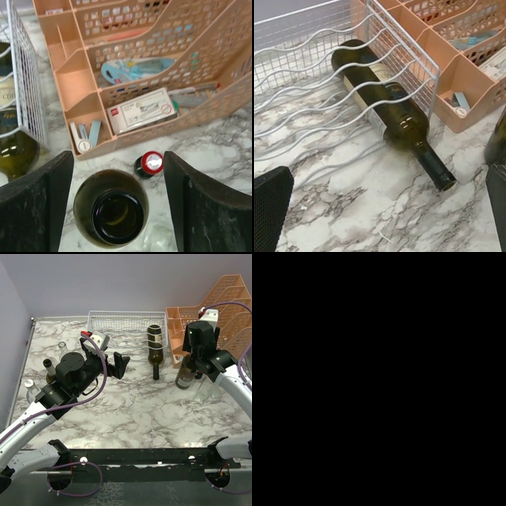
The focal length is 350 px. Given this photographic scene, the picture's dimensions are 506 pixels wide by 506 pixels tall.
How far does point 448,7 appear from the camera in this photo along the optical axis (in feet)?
2.430

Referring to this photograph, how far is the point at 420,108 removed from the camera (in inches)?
20.92

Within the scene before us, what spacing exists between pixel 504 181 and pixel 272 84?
566 mm

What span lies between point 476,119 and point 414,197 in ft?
0.594

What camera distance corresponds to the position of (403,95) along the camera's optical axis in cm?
51.9

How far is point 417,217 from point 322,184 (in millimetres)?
148

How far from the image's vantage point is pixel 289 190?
15.2cm

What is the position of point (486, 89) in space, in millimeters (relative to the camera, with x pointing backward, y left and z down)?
(-554, -174, -59)

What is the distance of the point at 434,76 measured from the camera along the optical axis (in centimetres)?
47.6

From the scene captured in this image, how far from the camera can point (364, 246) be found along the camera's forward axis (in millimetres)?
462

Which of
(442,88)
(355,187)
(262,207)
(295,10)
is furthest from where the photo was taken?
(295,10)

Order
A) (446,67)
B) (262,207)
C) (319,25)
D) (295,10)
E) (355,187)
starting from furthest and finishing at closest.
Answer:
(319,25)
(295,10)
(446,67)
(355,187)
(262,207)

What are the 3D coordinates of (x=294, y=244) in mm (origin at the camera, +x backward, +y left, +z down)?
(-462, 112, 156)

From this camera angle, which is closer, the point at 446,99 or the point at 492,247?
the point at 492,247

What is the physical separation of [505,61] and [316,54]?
0.357 meters

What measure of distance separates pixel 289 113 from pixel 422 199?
265 mm

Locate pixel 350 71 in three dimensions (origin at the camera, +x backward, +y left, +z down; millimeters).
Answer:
(-556, 45, -87)

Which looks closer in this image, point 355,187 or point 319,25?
point 355,187

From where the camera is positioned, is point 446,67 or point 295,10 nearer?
point 446,67

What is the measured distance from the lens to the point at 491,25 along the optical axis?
2.406 feet

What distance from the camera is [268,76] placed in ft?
2.091

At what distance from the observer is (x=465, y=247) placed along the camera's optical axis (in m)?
0.465

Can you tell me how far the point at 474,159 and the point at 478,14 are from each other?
0.302 meters
